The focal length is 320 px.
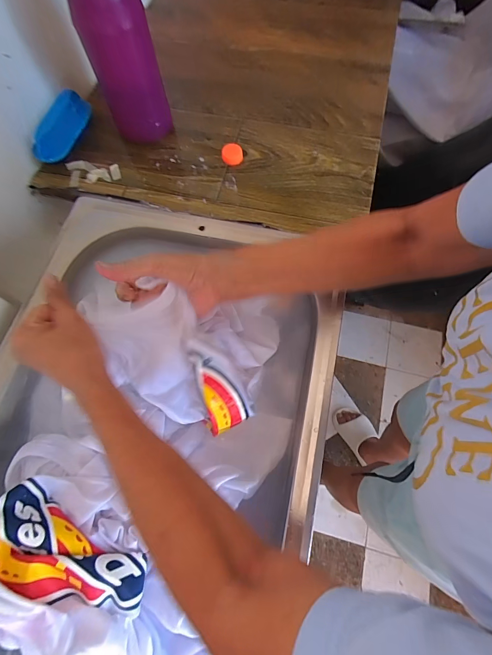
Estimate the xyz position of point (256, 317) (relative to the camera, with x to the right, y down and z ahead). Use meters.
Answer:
(0.014, -0.014, 0.434)

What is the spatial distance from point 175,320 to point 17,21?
0.45 metres

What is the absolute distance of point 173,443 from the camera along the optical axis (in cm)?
37.9

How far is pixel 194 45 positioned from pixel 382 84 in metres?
0.35

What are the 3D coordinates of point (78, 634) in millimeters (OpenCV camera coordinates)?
(-144, 263, 274)

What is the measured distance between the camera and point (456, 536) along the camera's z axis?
0.569ft

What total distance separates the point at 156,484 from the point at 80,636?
16.8cm

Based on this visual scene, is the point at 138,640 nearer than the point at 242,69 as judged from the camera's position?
Yes

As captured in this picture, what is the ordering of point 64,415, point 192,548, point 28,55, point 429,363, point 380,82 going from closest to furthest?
point 192,548 → point 64,415 → point 28,55 → point 380,82 → point 429,363

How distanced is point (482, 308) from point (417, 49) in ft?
3.44

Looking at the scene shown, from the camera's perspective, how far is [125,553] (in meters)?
0.32

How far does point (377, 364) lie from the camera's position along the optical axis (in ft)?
3.99

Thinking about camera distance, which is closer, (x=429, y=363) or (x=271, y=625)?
(x=271, y=625)

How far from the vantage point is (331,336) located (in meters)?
0.39

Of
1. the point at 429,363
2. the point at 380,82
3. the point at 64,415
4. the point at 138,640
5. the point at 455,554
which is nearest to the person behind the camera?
the point at 455,554

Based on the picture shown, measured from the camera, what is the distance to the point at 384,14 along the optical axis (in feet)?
2.05

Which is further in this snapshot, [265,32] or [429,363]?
[429,363]

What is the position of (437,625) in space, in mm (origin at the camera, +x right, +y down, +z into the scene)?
(80, 124, 133)

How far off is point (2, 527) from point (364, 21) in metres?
0.94

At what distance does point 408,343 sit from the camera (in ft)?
4.08

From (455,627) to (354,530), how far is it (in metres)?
1.08

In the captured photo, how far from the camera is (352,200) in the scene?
46.7 centimetres

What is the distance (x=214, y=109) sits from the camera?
0.53 metres
